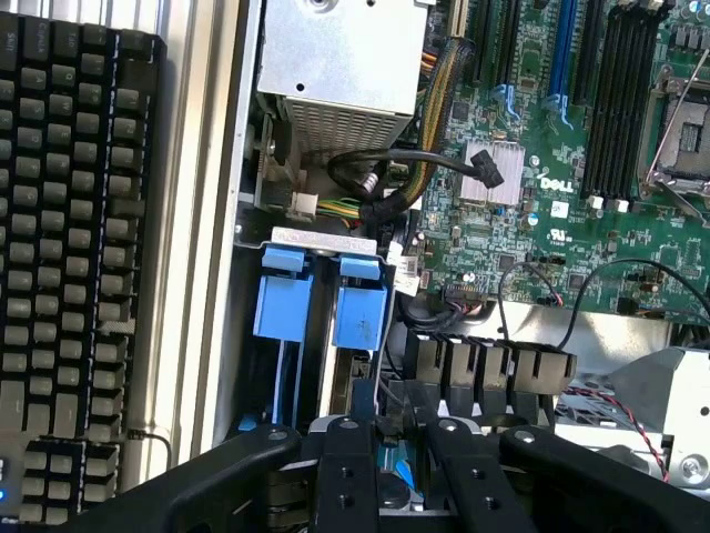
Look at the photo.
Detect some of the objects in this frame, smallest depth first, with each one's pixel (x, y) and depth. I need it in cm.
- black cable connector: [488, 173], 26.4 cm
- black keyboard: [78, 103], 28.8 cm
- silver heatsink: [508, 157], 31.4 cm
- green motherboard: [466, 248], 33.2 cm

